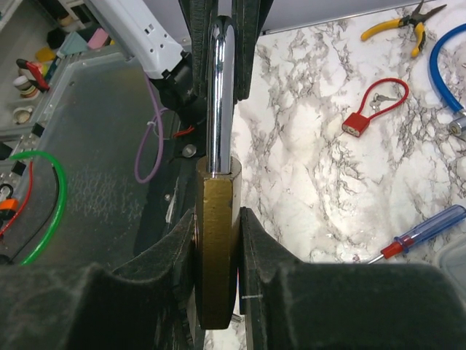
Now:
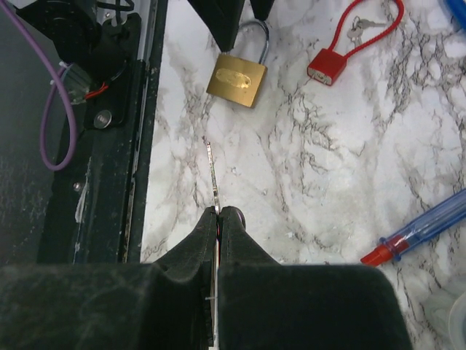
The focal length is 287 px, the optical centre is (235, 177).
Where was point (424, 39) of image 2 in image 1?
[423, 110]
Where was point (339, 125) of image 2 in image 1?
[364, 163]
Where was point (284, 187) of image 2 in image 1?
[325, 203]
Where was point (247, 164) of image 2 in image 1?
[298, 186]
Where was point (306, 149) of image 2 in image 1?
[341, 178]
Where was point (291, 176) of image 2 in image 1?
[330, 196]
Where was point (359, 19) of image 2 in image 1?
[378, 94]
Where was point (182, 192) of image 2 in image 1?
[249, 204]
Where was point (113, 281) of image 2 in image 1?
on the gripper
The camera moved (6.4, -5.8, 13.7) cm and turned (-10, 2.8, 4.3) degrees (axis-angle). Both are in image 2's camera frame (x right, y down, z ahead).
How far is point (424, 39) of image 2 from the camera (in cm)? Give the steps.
Same point in image 1: (423, 110)
Lens distortion: small
Corrected for the turn = (423, 110) rotated by (10, -2.8, -4.3) degrees = (407, 43)
Parallax in x = 407 − 424 = -17 px
Pixels from centre = 407 − 235 = 172 px
Depth = (focal length × move right − pixels from centre × move ahead) / parallax = (287 × 6.4 − 172 × 13.7) / (-17) = (1836.8 − 2356.4) / (-17) = -519.6 / (-17) = 30.6 cm
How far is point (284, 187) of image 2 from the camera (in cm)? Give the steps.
Same point in image 1: (325, 203)
Lens distortion: small
Corrected for the turn = (325, 203) rotated by (10, -2.8, -4.3) degrees = (310, 147)
Parallax in y = 147 − 187 = -40 px
Pixels from centre = 147 − 177 = -30 px
Depth = (focal length × move down − pixels from centre × move ahead) / parallax = (287 × (-5.8) − (-30) × 13.7) / (-40) = (-1664.6 − (-411)) / (-40) = -1253.6 / (-40) = 31.3 cm
